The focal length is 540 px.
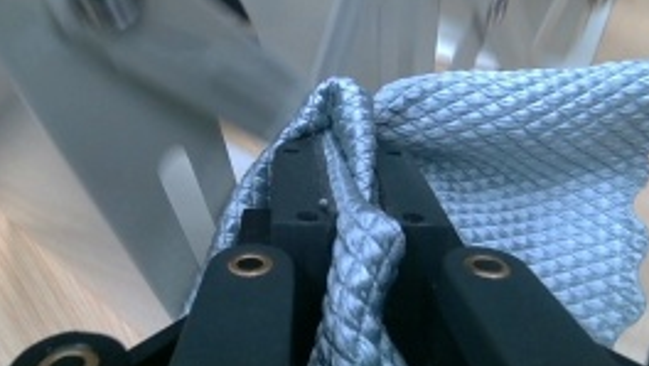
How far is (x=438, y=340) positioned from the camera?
0.246 feet

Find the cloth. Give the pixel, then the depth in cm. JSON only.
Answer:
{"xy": [534, 165], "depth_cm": 11.4}

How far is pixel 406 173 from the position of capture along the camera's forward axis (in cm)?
9.6

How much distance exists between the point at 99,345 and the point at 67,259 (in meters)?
0.15

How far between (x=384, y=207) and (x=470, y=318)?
27 mm

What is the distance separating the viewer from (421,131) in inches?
4.34

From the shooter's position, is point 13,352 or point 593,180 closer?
point 593,180

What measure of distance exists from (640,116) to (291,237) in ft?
0.24

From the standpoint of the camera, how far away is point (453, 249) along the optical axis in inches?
3.17

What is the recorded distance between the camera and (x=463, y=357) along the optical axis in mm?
67

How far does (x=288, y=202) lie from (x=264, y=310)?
2.5 cm

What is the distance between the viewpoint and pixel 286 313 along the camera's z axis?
6.3 cm

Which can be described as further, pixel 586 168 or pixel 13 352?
pixel 13 352

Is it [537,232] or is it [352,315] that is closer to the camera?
[352,315]

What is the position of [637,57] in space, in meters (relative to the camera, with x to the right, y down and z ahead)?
(0.150, -0.061, 0.263)

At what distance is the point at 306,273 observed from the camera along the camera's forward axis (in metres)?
0.08

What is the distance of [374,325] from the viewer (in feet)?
0.25

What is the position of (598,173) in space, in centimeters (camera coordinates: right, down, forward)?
(5.8, -0.2, 11.6)
